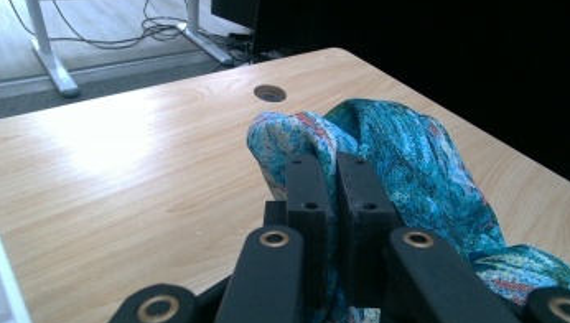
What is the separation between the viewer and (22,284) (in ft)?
0.874

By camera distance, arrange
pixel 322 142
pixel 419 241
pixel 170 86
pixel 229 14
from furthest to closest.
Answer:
pixel 229 14 > pixel 170 86 > pixel 322 142 > pixel 419 241

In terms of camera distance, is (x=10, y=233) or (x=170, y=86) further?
(x=170, y=86)

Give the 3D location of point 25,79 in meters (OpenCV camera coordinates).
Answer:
(-1.081, -0.340, 1.507)

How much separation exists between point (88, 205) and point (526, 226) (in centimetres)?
46.8

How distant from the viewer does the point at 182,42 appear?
202.7cm

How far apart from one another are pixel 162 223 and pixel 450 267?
302 mm

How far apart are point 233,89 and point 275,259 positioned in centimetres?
48.3

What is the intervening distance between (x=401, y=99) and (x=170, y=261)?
0.454 m

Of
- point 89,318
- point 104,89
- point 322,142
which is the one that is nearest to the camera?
point 322,142

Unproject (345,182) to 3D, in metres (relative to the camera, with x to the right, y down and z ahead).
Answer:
(0.015, 0.005, 0.090)

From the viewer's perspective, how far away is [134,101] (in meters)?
0.463

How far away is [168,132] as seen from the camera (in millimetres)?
428

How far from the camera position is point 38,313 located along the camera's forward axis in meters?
0.253

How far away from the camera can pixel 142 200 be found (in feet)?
1.130

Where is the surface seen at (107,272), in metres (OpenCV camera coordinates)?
(-0.139, 0.087, 0.283)

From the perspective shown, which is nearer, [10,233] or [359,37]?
[10,233]

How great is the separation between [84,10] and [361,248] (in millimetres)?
2538

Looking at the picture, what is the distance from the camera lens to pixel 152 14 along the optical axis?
2.249 metres

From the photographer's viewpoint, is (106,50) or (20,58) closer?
(20,58)

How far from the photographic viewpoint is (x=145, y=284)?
0.921 ft

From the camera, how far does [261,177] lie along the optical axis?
0.395 meters

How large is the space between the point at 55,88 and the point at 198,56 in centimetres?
69.8
